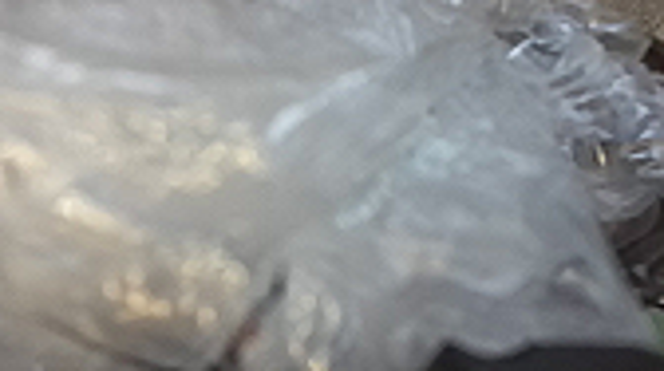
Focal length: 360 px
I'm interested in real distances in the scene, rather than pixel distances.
The distance of pixel (5, 349) from pixel (148, 317) is about 0.041 m.
The camera sees pixel (152, 325) at a depth of 0.091 m.
